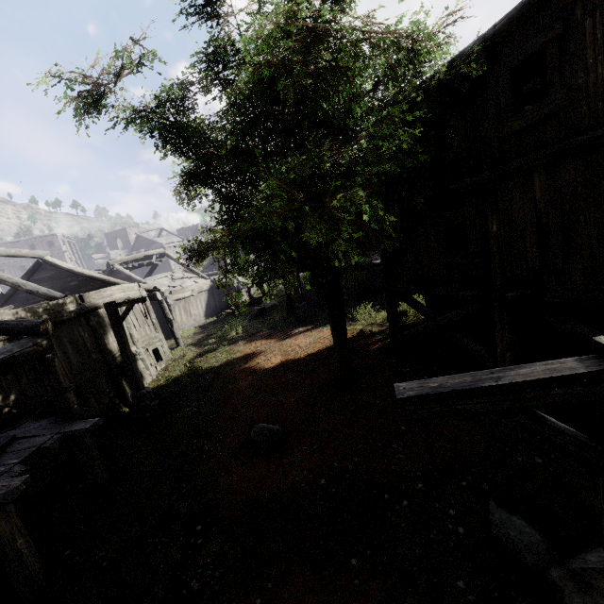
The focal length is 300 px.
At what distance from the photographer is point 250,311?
2516 cm

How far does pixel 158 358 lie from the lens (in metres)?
17.4

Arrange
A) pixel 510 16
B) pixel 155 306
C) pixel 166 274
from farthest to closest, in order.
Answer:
1. pixel 166 274
2. pixel 155 306
3. pixel 510 16

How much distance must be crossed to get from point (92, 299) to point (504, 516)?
15.4m

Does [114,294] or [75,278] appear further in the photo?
[75,278]

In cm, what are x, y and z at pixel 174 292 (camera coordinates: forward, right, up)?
(2286, -968, 75)

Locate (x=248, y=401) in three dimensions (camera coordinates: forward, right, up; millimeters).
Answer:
(11586, -2046, -3820)

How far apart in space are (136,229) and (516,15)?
7333cm

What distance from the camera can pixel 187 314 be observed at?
23828mm

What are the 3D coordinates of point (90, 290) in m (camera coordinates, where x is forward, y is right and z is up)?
(16.80, -11.78, 0.66)

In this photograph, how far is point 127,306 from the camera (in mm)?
11016

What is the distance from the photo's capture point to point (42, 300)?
55.3ft

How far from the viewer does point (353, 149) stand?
5238 mm

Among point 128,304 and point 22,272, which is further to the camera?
point 22,272

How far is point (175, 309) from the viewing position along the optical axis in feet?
73.8

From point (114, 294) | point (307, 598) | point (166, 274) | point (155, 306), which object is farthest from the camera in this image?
point (166, 274)

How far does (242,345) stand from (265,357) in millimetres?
2987

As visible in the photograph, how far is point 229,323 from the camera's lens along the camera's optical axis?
21.9 meters

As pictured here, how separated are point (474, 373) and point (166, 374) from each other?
54.3ft

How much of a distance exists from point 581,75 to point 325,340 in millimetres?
12627

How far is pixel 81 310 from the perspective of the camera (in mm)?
12242

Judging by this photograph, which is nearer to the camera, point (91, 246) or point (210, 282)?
point (210, 282)

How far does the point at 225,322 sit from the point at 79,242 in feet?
178
